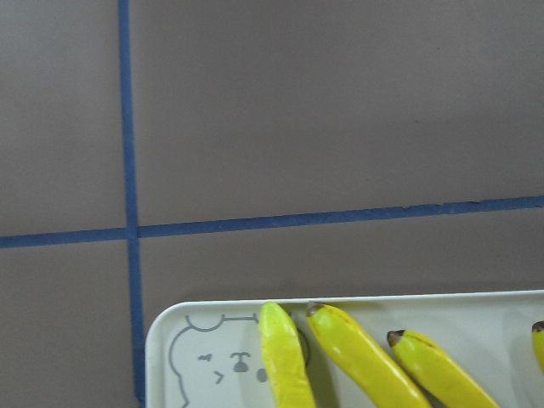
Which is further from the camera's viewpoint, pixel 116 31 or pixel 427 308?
pixel 116 31

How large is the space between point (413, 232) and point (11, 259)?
1.125 feet

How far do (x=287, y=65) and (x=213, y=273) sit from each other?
20.1 centimetres

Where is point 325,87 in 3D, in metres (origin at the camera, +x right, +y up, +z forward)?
(0.048, 0.110, 0.364)

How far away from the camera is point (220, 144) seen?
13.89 inches

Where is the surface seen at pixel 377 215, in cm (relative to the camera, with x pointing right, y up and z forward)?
(9.2, -0.8, 34.4)

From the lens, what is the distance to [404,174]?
351 mm

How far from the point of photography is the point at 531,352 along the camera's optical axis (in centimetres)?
32.5

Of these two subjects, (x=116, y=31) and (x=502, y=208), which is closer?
(x=502, y=208)

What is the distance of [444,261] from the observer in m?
0.338

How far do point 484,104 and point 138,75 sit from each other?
1.045ft

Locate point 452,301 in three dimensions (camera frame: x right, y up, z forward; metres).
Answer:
(0.151, -0.080, 0.331)

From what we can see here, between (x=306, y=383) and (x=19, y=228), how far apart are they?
27.0 centimetres

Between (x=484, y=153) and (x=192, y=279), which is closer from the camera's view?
(x=192, y=279)

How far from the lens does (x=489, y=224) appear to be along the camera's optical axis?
1.131 feet

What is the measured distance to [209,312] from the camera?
32.5 cm

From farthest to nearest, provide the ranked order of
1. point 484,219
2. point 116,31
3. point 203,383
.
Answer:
1. point 116,31
2. point 484,219
3. point 203,383

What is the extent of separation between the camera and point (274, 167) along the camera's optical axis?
0.350m

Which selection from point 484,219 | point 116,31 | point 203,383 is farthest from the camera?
point 116,31

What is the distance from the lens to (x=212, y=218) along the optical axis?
341mm

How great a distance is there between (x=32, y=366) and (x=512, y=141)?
0.454 m

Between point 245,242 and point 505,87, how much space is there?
0.281 metres

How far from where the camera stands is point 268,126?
1.170 feet
